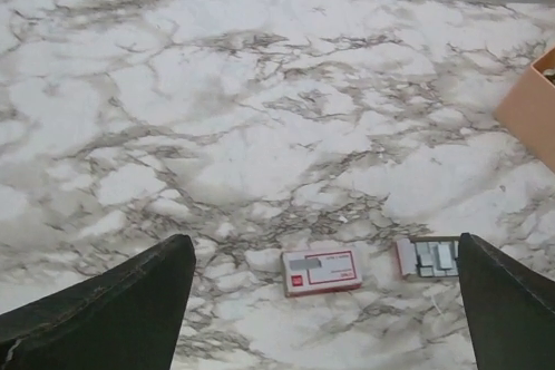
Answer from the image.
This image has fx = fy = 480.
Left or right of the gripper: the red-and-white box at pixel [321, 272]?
I'd say left.
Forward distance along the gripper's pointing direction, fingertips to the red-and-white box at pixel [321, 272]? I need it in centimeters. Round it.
The red-and-white box at pixel [321, 272] is 13 cm ahead.
